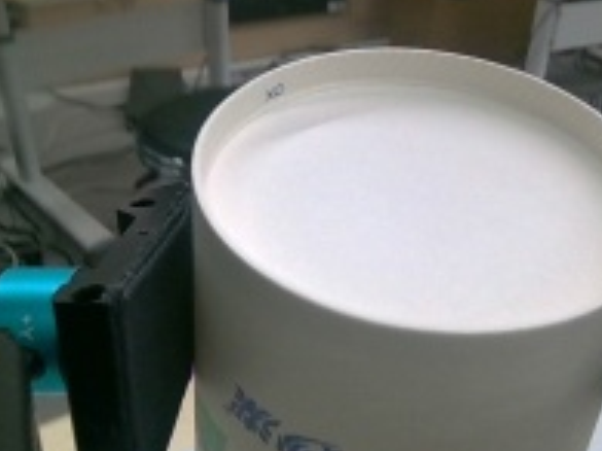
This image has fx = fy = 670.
Quick one: depth of pixel (x=529, y=4)?
Answer: 2.61 metres
Can you see whether pixel (x=149, y=131) or pixel (x=134, y=118) is farther from the camera?
Answer: Pixel (x=134, y=118)
Estimate depth: pixel (x=38, y=183).
Answer: 1.71 metres
Is pixel (x=464, y=273) nearer to the camera than pixel (x=72, y=227), or the other way round?
Answer: Pixel (x=464, y=273)
How far away from the viewer does pixel (x=162, y=152) sit?
Answer: 1.13 metres
